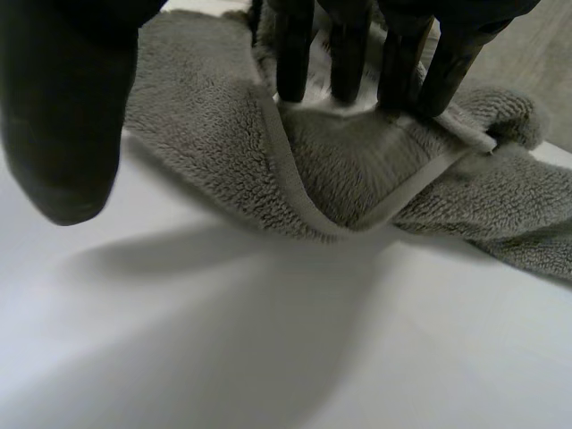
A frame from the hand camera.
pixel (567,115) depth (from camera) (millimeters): 516
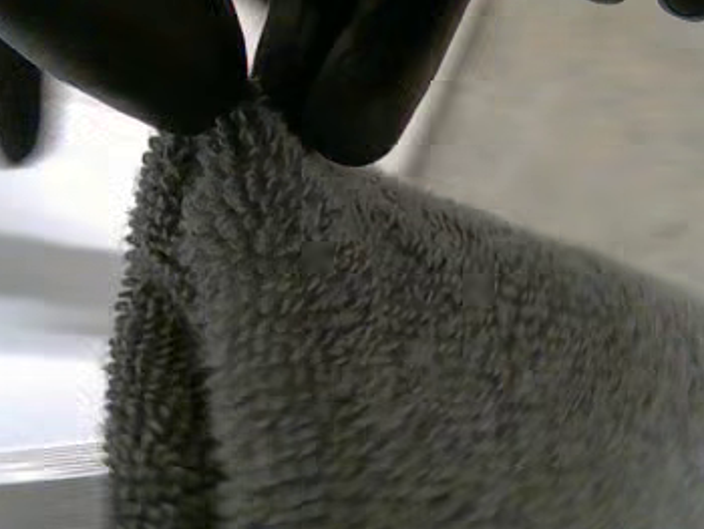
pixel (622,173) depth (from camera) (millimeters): 792
